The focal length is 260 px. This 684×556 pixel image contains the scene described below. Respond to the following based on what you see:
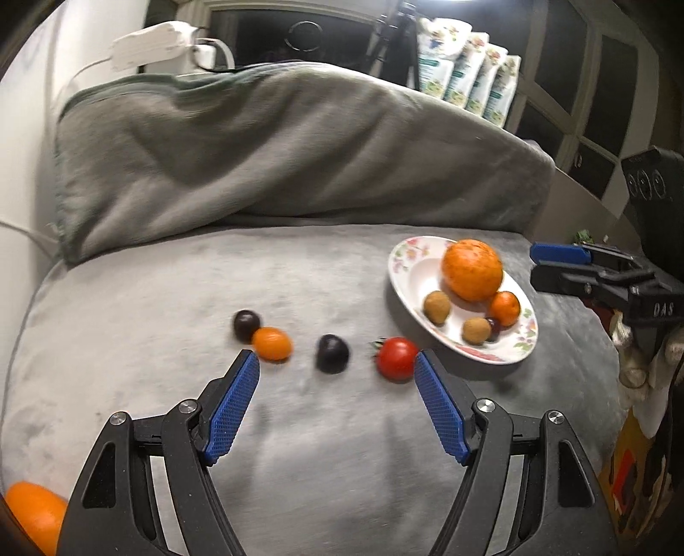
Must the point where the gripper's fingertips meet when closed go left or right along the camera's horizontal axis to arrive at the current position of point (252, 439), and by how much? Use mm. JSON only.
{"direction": "left", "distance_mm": 53}

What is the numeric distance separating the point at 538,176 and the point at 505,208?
0.111m

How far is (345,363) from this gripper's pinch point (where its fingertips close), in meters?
0.060

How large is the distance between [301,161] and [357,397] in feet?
0.770

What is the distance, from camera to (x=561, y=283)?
4.36 inches

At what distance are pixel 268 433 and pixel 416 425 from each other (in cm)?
10.1

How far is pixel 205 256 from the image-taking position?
0.816 ft

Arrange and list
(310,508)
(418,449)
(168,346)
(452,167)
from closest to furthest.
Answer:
(310,508)
(418,449)
(168,346)
(452,167)

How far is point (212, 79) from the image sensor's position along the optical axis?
16.8cm

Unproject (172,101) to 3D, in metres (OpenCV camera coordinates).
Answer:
(-0.159, -0.177, 0.171)

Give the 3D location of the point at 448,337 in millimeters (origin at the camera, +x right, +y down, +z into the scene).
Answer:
(93, 44, 203)

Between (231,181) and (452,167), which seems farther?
(452,167)

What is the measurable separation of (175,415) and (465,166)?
0.420m

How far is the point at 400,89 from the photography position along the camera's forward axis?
0.244 meters

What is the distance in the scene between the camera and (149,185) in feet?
0.738

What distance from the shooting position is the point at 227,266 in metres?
0.245

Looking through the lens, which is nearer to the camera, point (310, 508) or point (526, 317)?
point (310, 508)

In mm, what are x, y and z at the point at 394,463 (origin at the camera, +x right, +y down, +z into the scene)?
(37, 116, 138)

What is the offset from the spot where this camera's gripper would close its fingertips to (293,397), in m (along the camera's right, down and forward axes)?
(-0.029, 0.042, 0.036)

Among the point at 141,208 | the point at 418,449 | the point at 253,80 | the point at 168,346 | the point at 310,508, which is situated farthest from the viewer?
the point at 141,208

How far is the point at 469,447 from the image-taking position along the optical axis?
0.059 m

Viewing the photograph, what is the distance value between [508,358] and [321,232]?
9.73 inches

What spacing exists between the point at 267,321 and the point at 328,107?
0.751ft

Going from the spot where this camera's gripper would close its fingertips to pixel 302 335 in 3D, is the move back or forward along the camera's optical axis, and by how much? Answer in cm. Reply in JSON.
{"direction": "forward", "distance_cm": 7.6}

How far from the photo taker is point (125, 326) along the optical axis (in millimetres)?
169

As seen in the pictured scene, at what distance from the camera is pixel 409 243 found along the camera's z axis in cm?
28.2
